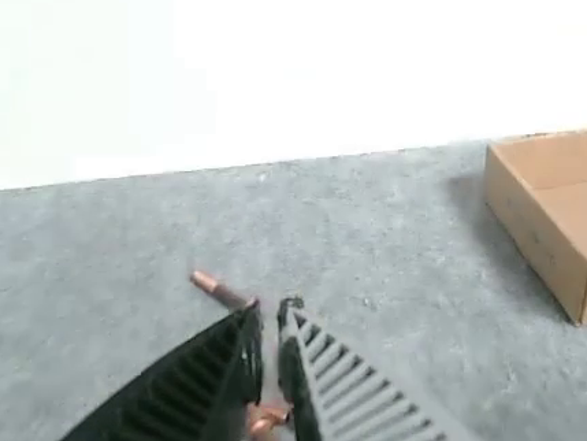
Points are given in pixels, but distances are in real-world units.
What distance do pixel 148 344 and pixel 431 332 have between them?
18.6cm

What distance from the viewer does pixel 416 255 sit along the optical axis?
45.7 centimetres

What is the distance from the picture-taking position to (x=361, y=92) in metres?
0.557

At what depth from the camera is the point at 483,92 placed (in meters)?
0.559

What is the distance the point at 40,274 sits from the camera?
1.609ft

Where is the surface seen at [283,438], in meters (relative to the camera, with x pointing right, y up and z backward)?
(-0.005, -0.121, -0.343)

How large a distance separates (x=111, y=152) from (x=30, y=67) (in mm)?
100

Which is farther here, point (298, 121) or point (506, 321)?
point (298, 121)

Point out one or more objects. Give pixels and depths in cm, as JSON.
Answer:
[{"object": "box", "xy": [568, 243], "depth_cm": 37.2}]

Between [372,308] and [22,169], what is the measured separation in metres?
0.377

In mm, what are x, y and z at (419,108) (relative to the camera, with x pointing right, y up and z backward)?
(115, 102, -566)

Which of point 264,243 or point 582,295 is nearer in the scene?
point 582,295

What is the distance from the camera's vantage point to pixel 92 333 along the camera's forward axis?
42.8cm

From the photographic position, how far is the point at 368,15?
1.699 feet

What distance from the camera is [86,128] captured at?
0.572 meters

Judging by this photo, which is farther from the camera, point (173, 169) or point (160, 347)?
point (173, 169)

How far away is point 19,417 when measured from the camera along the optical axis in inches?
14.78

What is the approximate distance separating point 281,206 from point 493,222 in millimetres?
174
